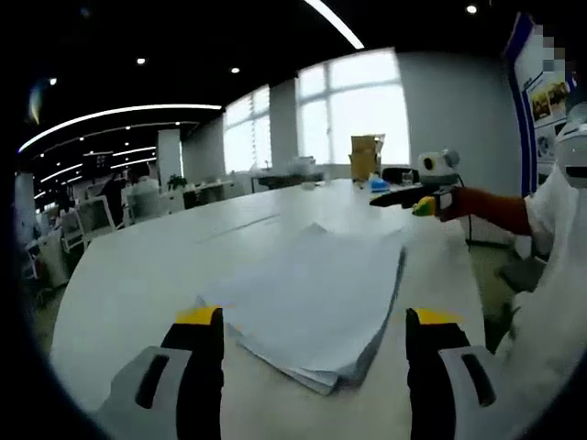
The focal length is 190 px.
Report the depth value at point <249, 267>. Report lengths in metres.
0.32
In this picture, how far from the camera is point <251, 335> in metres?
0.17
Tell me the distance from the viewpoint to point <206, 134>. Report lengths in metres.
4.63
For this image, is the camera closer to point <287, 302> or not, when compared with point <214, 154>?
yep
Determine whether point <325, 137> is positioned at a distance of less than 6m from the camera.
yep
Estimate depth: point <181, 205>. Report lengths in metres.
2.55
